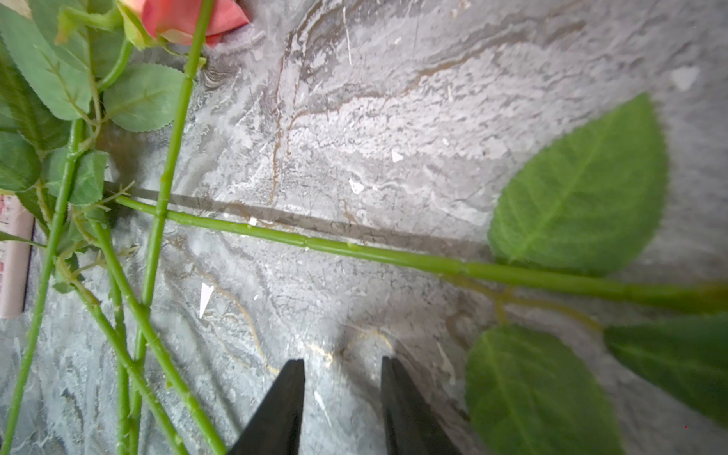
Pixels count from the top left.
<question>What's the camera's distance to the loose stem near (350, 248)? No need to be exact.</question>
<answer>101mm.</answer>
<question>Which one's nearer, the surface at (278, 291) or the surface at (561, 303)?</question>
<answer>The surface at (561, 303).</answer>
<question>Which is at a greater distance from the camera, the surface at (621, 10) or the surface at (47, 438)?</question>
<answer>The surface at (47, 438).</answer>
<question>Estimate depth: the surface at (602, 391). No need to be exact.</question>
<answer>71mm.</answer>
